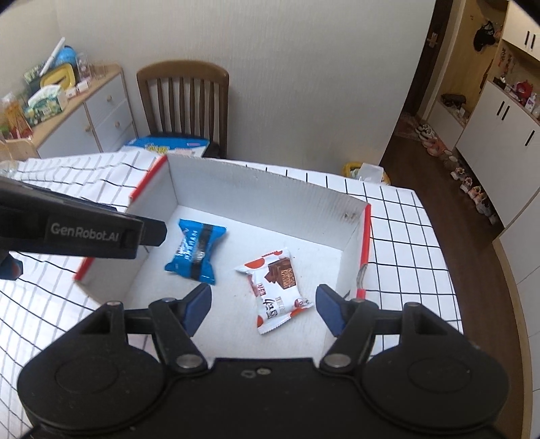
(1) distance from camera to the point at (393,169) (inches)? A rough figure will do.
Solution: About 69 in
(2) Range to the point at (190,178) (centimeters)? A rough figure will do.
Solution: About 34 cm
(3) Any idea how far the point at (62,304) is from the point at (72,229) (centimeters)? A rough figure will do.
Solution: About 31 cm
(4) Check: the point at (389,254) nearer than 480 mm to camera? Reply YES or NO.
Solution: YES
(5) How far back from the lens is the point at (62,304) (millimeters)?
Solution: About 274 mm
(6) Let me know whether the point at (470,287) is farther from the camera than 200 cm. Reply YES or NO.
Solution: NO
